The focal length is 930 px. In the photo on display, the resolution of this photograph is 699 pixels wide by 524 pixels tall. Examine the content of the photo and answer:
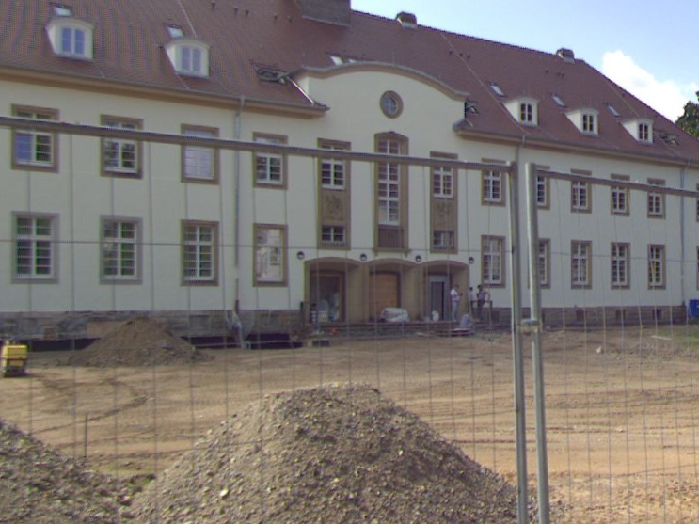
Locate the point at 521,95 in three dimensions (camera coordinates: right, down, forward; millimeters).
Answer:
(9035, -8439, 48569)

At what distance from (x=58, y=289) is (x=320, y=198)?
11.0 metres

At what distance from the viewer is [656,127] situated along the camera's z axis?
181 ft

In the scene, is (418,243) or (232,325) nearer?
(232,325)

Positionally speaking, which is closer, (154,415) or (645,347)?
(154,415)

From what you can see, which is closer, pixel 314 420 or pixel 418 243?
pixel 314 420

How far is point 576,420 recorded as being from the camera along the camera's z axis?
1458 cm

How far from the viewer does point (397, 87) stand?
44.1 meters

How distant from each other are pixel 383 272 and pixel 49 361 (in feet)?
56.7

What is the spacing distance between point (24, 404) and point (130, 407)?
8.06 ft

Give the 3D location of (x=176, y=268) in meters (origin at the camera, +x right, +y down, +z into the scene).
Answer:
(-6.58, 0.25, 39.14)

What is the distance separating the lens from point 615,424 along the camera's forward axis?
560 inches

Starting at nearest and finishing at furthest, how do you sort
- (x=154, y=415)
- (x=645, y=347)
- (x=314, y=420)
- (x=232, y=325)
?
(x=314, y=420) → (x=154, y=415) → (x=645, y=347) → (x=232, y=325)

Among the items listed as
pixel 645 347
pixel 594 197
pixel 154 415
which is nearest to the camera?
pixel 154 415

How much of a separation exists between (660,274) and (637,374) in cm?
3190

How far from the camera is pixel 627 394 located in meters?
18.2

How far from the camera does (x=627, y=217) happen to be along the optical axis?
50752 mm

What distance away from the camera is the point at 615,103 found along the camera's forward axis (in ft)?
183

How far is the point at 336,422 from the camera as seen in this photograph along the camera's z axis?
714 cm

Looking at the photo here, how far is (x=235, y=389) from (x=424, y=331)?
2151 centimetres

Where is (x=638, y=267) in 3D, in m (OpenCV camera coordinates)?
(16.27, 0.31, 51.06)

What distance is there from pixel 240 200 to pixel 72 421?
24449mm

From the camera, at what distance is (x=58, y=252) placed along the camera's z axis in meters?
37.3
